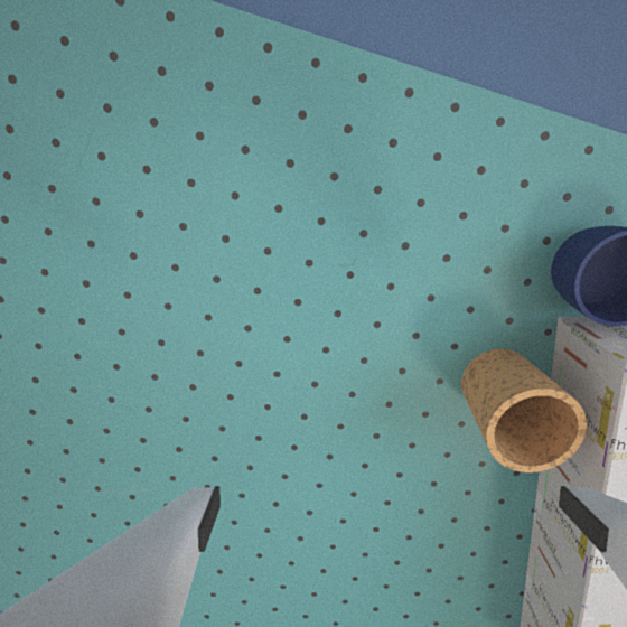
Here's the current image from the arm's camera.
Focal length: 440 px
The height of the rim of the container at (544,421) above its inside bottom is 34mm.
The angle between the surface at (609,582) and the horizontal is 0 deg.
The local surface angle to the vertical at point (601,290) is 90 deg.
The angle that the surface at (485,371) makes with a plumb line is 3 deg.
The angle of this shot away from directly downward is 19 deg.
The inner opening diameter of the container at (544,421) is 29mm.
